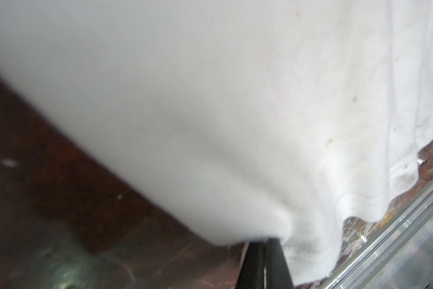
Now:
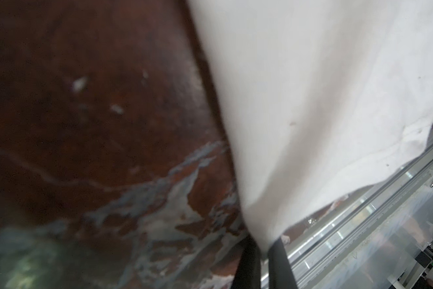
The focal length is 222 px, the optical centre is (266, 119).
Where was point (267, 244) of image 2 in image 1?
on the gripper
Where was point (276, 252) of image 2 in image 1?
on the gripper
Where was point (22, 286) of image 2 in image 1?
out of view
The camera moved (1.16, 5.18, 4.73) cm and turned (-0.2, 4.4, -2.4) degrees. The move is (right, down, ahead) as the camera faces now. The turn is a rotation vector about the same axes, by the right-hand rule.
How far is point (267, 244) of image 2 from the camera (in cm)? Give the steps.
In image 1: it moves with the camera, so can't triangulate
Depth ≈ 8.6 cm
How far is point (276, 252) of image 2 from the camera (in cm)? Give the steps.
In image 1: it moves with the camera, so can't triangulate
Depth ≈ 8.0 cm
